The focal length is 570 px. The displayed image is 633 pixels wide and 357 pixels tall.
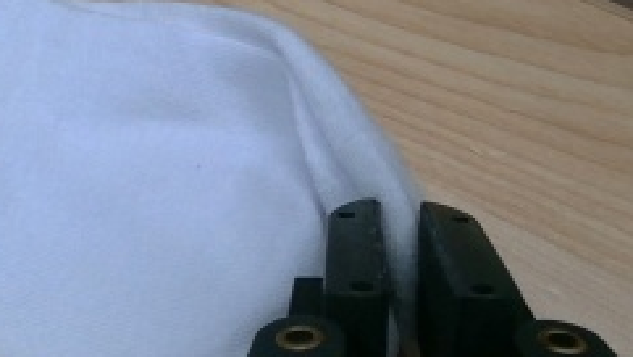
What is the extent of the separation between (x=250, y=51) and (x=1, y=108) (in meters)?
0.061

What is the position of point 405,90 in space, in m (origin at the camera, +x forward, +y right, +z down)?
(0.148, 0.023, -0.022)

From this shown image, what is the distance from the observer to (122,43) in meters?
0.155

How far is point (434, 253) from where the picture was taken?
3.35 inches

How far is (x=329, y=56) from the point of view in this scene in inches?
6.04

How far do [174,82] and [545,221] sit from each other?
9.5cm

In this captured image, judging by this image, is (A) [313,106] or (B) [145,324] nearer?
(B) [145,324]

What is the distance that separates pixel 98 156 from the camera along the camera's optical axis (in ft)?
0.421

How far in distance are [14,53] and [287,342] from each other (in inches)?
4.96

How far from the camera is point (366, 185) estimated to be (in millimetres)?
118

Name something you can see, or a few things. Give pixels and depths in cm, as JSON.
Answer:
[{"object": "smooth fabric", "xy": [59, 179], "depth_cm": 12.3}]

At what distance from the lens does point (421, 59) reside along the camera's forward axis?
0.154 metres

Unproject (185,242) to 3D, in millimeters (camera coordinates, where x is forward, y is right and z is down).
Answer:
(111, -25, 13)

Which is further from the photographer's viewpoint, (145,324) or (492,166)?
(492,166)

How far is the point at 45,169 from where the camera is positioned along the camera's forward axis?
4.95 inches

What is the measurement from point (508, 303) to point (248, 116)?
0.279 ft

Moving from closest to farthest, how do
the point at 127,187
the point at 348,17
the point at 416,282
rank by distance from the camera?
the point at 416,282, the point at 127,187, the point at 348,17

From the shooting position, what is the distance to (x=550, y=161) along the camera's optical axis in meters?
0.134
